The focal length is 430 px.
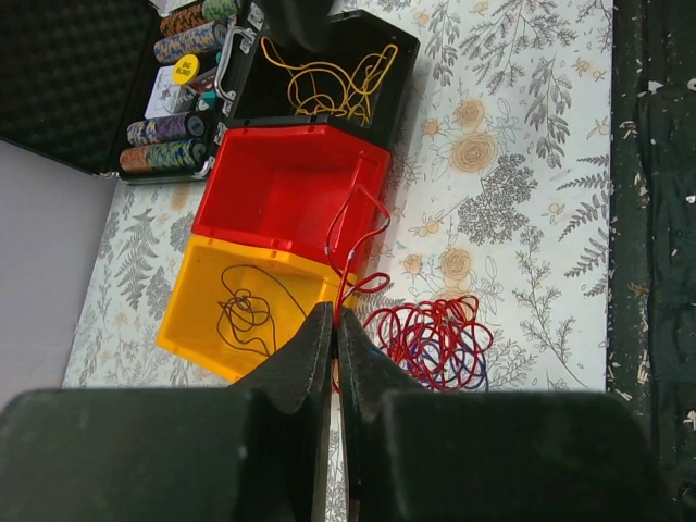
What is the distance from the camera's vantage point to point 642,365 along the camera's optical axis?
294 millimetres

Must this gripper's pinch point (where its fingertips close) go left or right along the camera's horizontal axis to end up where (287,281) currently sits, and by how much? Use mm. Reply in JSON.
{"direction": "left", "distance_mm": 54}

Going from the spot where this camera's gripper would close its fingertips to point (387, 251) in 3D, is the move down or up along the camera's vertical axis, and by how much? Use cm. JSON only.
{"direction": "up", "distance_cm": 3.1}

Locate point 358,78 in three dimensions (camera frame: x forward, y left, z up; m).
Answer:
(0.466, -0.021, 0.204)

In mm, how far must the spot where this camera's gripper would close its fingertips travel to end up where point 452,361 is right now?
226

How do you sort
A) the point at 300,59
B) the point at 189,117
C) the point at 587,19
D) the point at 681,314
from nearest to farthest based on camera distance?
the point at 681,314, the point at 587,19, the point at 300,59, the point at 189,117

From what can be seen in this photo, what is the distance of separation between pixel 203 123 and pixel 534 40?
41.5cm

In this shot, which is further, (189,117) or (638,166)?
(189,117)

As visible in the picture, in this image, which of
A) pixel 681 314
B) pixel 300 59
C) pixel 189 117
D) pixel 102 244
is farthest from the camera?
pixel 102 244

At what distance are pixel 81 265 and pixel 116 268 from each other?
0.246ft

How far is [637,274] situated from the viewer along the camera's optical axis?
1.004 feet

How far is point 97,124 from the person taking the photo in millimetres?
635

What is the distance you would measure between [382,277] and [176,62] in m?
0.50

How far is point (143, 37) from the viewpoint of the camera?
26.75 inches

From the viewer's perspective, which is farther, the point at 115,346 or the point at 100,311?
the point at 100,311

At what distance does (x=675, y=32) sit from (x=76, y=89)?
0.71 metres

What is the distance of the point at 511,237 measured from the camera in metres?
0.35

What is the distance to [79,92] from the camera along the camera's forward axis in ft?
2.02

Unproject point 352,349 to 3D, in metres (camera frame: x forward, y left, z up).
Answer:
(0.099, -0.003, -0.020)

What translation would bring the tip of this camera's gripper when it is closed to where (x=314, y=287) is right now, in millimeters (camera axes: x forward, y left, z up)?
(289, 24, -5)

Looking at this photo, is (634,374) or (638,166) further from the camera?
(638,166)

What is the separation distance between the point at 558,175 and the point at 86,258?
67.2 cm

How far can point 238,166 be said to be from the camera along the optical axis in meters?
0.47

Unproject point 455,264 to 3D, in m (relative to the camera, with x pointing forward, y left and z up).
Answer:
(0.372, -0.101, 0.000)

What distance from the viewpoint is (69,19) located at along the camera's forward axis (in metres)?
0.60

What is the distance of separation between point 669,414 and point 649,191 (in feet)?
0.52

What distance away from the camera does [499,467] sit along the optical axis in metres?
0.03
